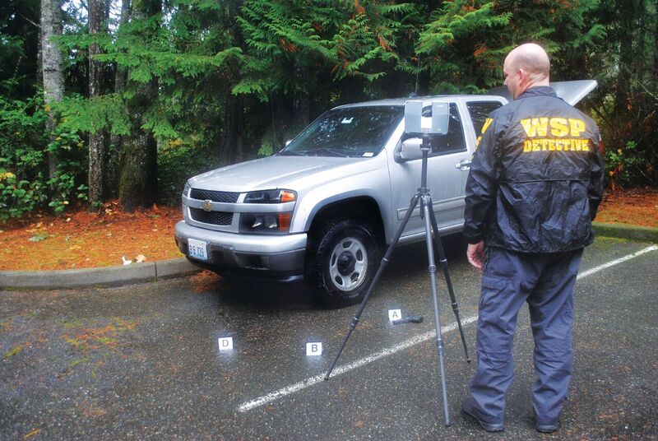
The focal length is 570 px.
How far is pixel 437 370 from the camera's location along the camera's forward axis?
150 inches

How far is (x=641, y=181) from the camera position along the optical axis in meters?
10.7

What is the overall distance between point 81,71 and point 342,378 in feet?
32.3

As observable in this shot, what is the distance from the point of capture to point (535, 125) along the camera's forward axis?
2863mm

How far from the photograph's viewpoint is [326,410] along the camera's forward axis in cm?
333

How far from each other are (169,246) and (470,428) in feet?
15.5

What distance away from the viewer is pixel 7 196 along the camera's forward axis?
803 centimetres

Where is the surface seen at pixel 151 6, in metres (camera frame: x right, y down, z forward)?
(-2.51, -3.03, 8.08)

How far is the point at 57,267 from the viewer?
20.1ft

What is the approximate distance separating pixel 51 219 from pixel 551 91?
742cm

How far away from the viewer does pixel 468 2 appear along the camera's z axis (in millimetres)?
7406

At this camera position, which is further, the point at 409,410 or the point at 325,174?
the point at 325,174

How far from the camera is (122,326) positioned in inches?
189

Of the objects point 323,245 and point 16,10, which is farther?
point 16,10

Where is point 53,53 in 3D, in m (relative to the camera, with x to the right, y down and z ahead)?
(-4.11, -2.49, 8.48)

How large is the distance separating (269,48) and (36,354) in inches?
183

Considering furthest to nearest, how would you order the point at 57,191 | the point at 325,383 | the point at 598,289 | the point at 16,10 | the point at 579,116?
1. the point at 16,10
2. the point at 57,191
3. the point at 598,289
4. the point at 325,383
5. the point at 579,116

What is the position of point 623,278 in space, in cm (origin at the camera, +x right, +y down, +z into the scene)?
(301, 59, 582)

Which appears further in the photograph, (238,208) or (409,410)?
(238,208)

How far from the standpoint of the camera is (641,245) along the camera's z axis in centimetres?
721

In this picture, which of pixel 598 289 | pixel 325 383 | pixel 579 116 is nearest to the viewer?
pixel 579 116

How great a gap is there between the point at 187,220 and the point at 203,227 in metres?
0.34

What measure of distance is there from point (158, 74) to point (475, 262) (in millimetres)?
5395
